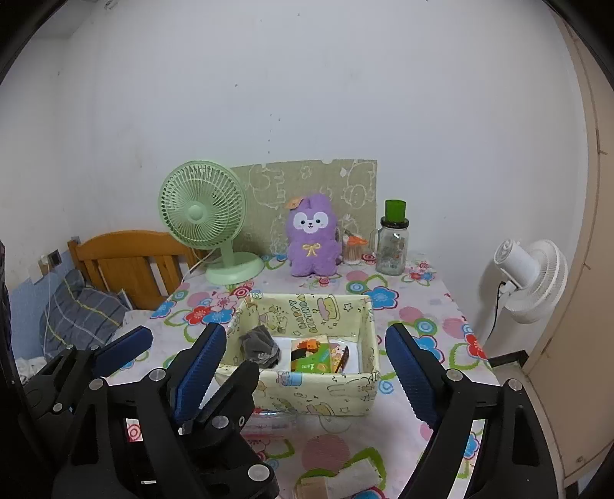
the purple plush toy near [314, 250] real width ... 4.8 in
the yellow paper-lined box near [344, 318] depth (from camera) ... 14.2 in
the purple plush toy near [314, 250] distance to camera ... 23.0 in
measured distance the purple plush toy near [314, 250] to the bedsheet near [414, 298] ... 10.5 in
